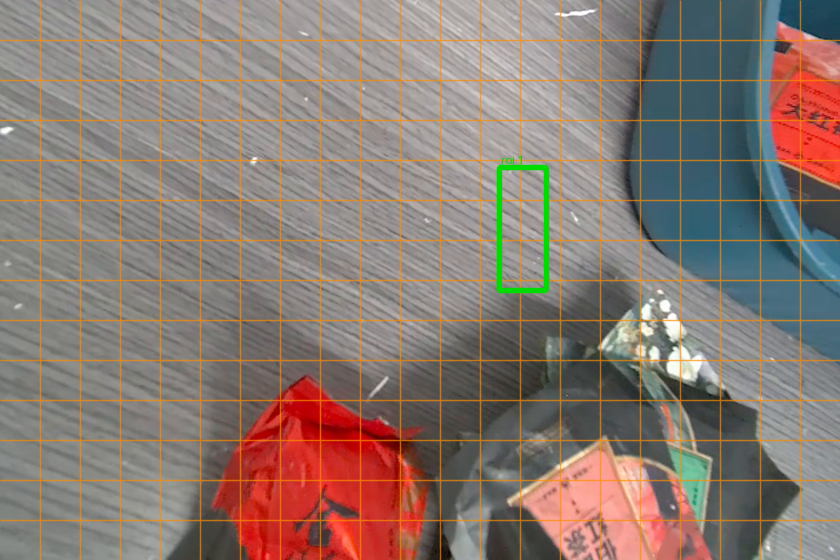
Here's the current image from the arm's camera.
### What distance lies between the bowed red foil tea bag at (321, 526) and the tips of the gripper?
Approximately 4.2 centimetres.

